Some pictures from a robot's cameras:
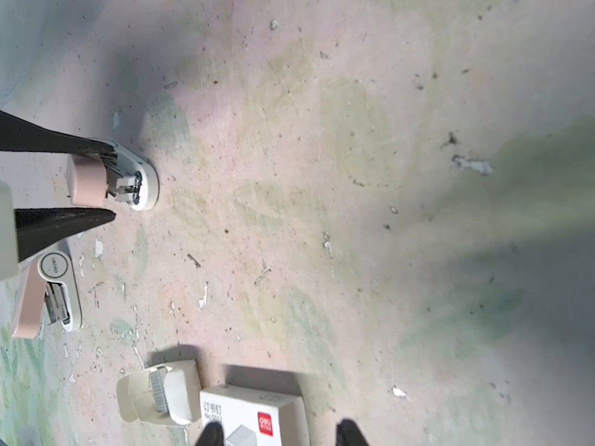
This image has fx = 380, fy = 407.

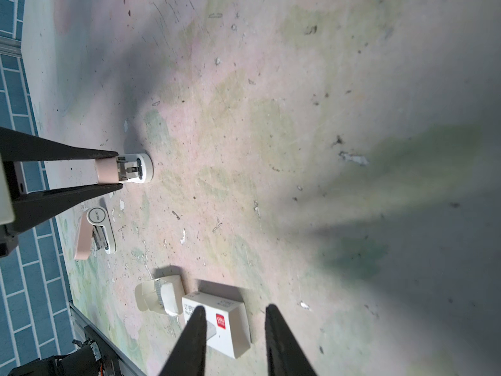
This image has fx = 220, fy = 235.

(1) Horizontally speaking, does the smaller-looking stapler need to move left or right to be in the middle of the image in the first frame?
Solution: Right.
